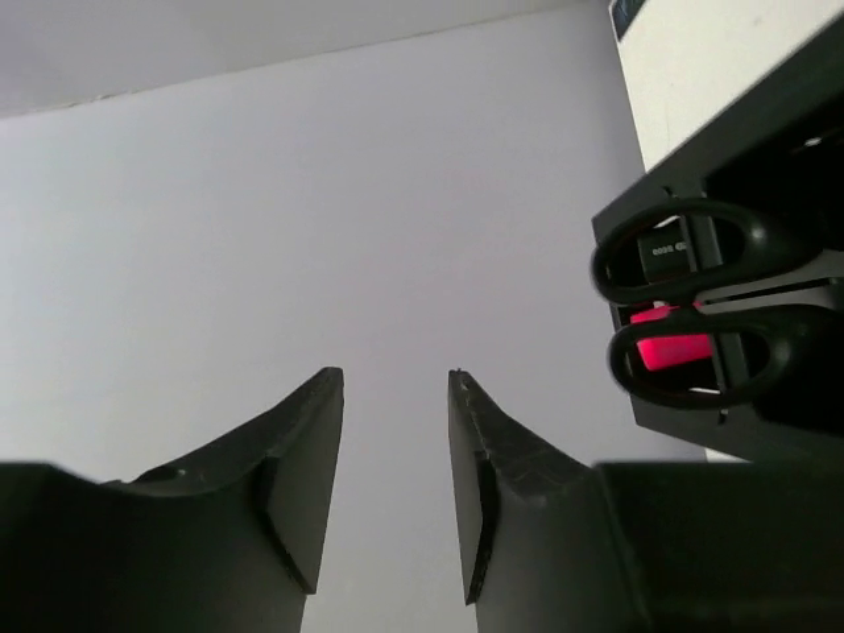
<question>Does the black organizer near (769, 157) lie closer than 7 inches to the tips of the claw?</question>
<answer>Yes</answer>
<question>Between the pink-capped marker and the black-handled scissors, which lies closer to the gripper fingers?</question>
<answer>Closest is the black-handled scissors.</answer>
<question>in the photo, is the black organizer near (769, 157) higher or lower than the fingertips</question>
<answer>In the photo, the black organizer near (769, 157) appears higher than the fingertips.</answer>
